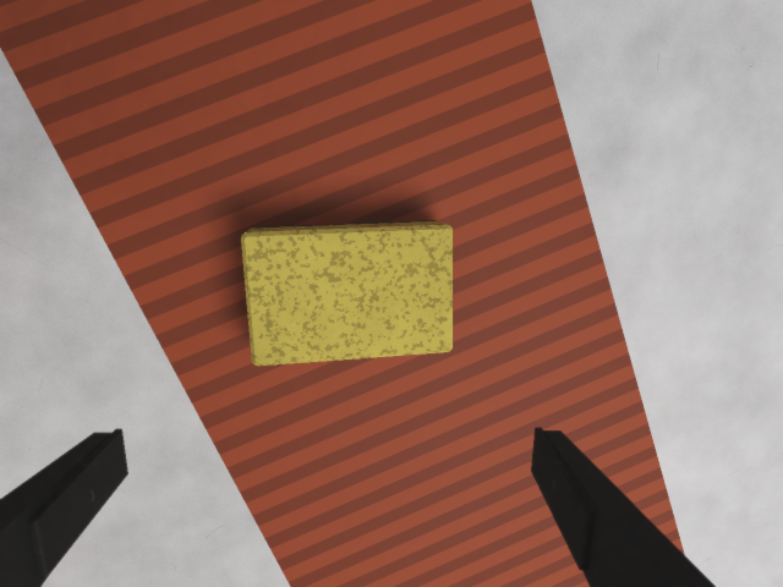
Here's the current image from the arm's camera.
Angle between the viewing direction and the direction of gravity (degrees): 15
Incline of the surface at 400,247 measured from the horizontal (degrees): 0
